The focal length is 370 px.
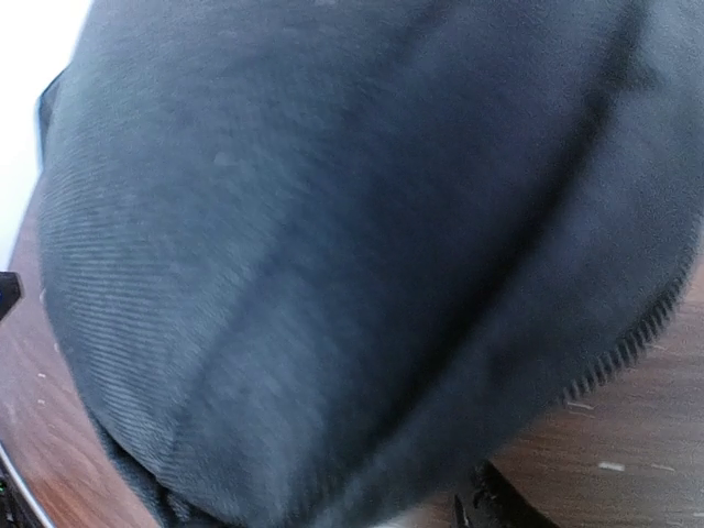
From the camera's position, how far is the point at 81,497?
17.7 centimetres

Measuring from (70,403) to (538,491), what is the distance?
29.1 cm

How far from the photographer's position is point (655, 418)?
0.097 m

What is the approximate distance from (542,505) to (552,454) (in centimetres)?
2.0

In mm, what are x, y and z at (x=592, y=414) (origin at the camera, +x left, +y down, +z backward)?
(-84, 54, -107)

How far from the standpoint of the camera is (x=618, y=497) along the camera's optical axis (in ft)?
0.306

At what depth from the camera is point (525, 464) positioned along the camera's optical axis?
0.111 m

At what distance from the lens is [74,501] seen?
179 millimetres

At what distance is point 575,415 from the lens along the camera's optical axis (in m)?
0.110

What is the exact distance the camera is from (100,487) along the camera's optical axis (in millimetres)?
173

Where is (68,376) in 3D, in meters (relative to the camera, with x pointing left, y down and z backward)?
(0.214, 0.085, -0.210)

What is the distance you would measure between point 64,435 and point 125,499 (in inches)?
3.47

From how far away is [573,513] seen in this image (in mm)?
98

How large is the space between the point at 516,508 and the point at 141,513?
21.0 cm

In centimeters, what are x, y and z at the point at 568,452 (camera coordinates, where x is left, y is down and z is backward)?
(-7.5, 6.8, -10.6)

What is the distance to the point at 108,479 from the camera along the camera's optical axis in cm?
17.2
